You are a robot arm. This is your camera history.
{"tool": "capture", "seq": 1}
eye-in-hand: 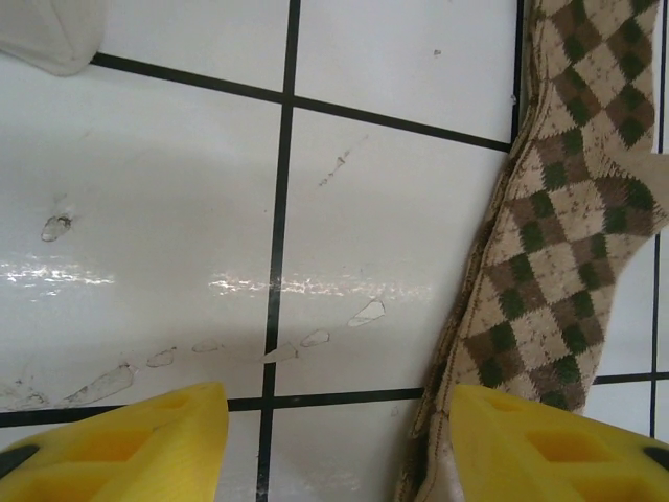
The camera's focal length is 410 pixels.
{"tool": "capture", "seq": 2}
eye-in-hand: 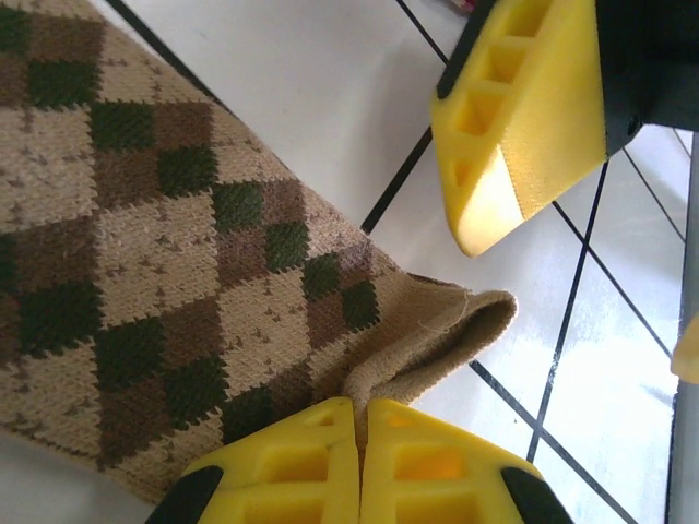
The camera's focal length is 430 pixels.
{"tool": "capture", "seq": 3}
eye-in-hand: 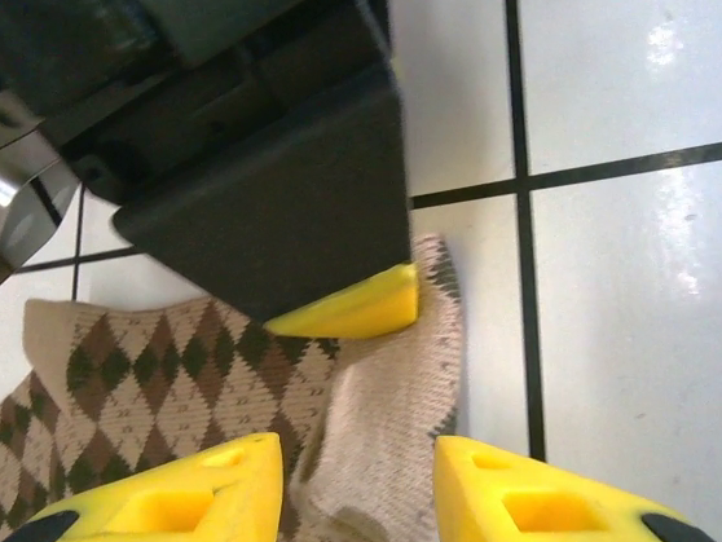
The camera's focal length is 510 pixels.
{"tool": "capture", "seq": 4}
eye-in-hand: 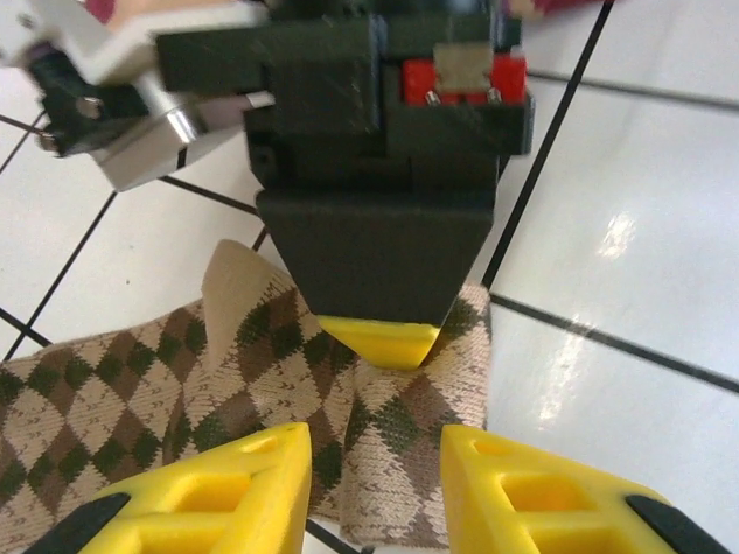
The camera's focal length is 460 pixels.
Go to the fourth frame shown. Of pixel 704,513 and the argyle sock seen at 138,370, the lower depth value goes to pixel 704,513.
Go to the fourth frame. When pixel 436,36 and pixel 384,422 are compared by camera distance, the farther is pixel 384,422.
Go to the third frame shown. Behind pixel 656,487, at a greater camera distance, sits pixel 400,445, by 2.6 cm.
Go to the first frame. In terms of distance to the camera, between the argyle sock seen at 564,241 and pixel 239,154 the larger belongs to the argyle sock seen at 564,241.
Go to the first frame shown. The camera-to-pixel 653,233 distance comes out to 19.2 cm.
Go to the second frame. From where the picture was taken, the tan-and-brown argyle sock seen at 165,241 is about 9.0 cm away.
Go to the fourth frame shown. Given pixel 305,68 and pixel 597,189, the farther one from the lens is pixel 597,189.
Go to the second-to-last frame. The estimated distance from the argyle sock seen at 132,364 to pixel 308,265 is 12.4 cm.
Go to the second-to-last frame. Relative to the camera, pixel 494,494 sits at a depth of 6.9 cm.
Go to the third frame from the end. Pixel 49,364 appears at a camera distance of 7.5 cm.
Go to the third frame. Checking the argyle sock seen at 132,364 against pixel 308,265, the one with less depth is pixel 308,265.
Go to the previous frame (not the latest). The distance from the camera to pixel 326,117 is 7.9 cm.
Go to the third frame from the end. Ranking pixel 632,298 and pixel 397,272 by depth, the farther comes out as pixel 632,298.
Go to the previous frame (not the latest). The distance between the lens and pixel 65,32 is 5.6 cm.
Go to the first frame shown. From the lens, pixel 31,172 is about 11.0 cm away.
